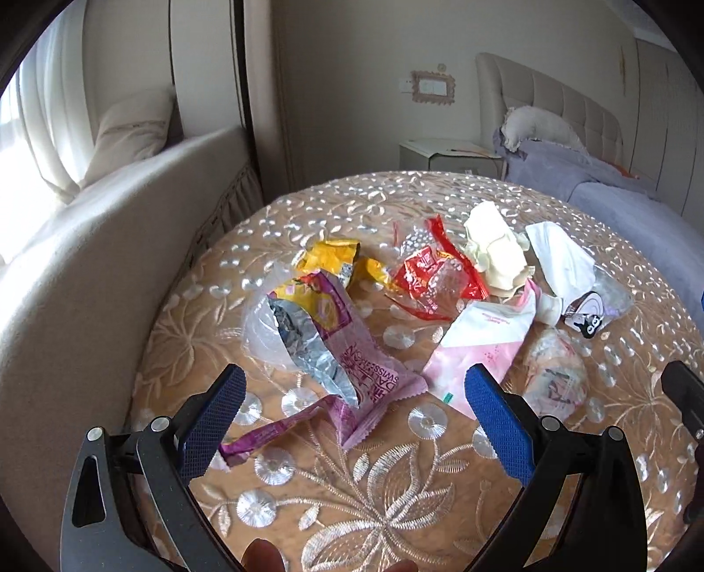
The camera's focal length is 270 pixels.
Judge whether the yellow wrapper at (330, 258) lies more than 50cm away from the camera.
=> No.
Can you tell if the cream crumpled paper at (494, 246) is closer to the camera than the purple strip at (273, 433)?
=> No.
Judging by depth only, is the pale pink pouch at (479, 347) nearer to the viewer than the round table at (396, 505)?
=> No.
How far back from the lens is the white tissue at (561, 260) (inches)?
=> The depth is 7.5in.
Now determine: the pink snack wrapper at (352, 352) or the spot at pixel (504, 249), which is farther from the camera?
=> the spot at pixel (504, 249)
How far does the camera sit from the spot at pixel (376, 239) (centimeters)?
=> Depth: 30.7cm.
